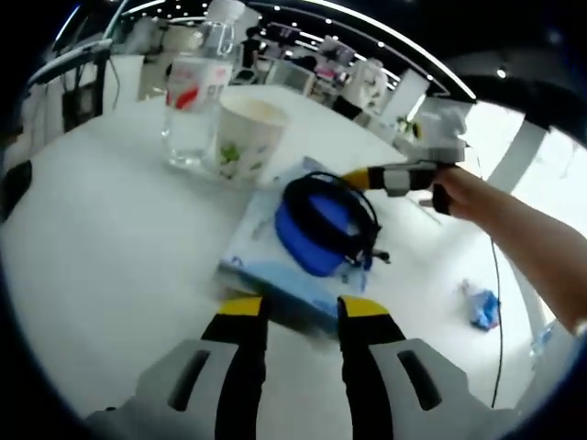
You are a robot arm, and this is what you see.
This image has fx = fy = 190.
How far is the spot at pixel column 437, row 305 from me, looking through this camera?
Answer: Estimated at 0.189 metres.
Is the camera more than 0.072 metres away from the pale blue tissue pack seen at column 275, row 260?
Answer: Yes
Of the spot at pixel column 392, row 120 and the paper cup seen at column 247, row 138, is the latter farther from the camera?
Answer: No
